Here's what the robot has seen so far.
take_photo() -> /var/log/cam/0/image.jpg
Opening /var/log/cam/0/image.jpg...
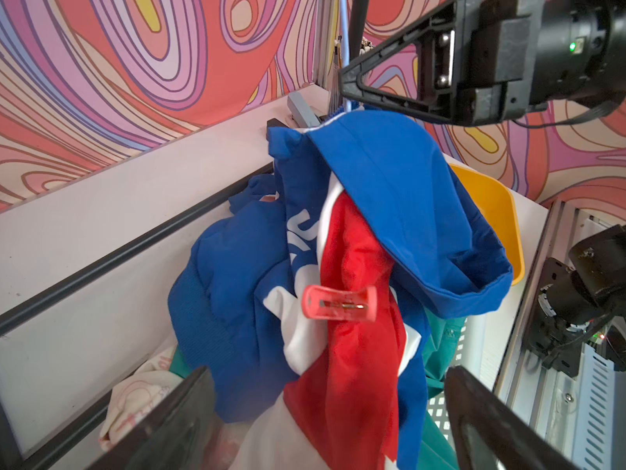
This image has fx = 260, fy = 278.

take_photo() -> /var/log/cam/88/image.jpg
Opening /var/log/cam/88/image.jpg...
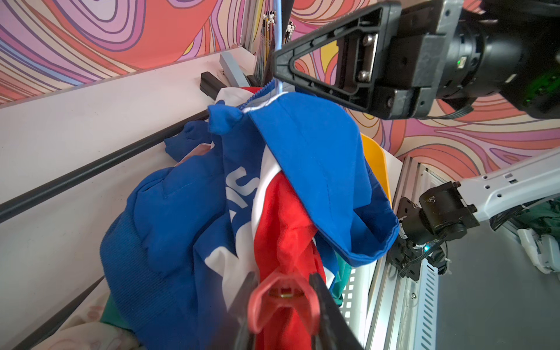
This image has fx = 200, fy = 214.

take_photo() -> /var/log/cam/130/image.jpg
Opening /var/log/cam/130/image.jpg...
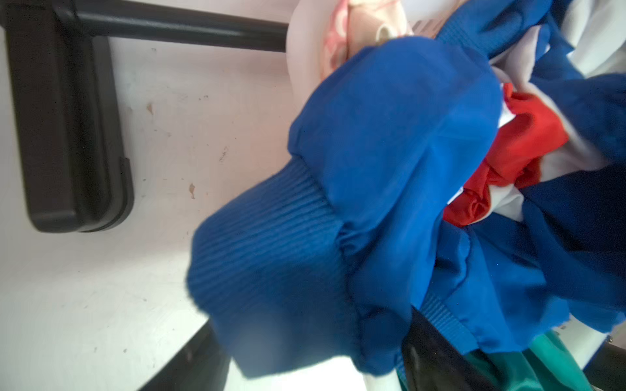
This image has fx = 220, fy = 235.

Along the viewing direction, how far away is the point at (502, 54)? approximately 0.118 m
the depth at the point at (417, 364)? approximately 0.074 m
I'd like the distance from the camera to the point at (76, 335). approximately 0.142 m
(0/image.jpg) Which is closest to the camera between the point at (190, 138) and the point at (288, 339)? the point at (288, 339)
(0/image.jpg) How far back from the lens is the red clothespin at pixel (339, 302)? approximately 0.128 m
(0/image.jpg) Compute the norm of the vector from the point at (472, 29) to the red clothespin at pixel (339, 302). approximately 0.167 m
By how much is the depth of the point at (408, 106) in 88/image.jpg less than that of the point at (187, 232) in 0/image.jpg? 0.305 m
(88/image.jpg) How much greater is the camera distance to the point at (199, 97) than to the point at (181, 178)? approximately 0.345 m
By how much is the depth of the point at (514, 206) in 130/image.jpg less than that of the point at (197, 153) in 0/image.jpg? 0.459 m
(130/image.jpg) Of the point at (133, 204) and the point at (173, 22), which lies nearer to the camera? the point at (173, 22)
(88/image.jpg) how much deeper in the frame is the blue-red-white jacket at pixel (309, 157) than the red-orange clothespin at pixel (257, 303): approximately 0.054 m
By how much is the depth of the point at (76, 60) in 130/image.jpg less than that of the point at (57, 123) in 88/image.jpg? 0.241 m
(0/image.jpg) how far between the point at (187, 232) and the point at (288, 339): approximately 0.358 m
